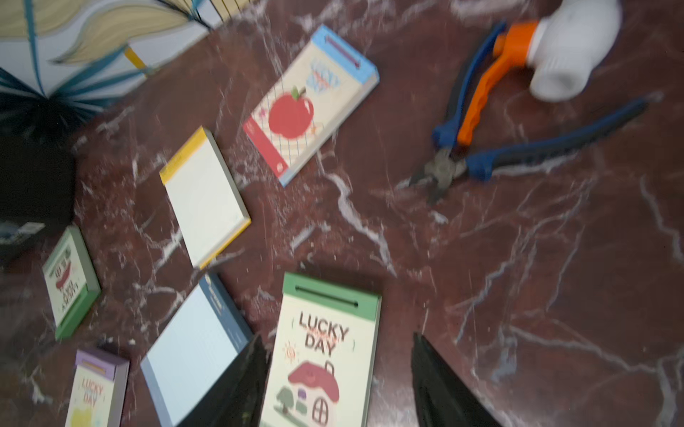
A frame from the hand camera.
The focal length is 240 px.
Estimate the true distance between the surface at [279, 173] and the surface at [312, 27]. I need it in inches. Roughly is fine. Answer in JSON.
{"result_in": 7}
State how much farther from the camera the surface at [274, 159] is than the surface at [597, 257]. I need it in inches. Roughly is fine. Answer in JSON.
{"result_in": 4}
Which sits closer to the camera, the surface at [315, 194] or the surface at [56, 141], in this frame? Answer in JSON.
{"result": "surface at [315, 194]"}
